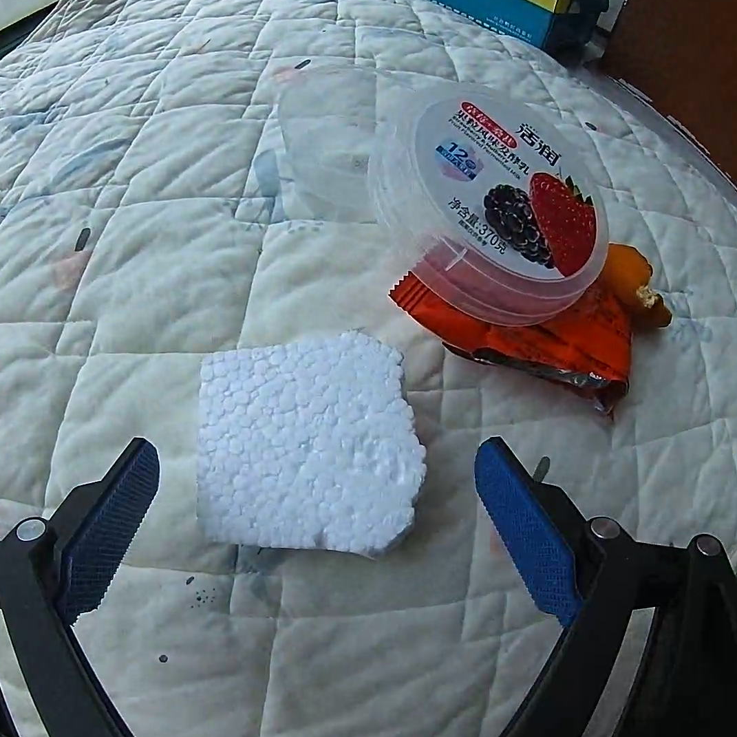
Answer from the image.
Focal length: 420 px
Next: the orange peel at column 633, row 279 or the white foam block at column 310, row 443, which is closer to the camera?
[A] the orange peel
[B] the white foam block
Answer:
[B] the white foam block
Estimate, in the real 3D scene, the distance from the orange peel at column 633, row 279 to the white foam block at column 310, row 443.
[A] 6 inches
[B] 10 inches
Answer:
[A] 6 inches
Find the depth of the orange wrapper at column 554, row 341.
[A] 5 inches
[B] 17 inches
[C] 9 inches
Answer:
[A] 5 inches
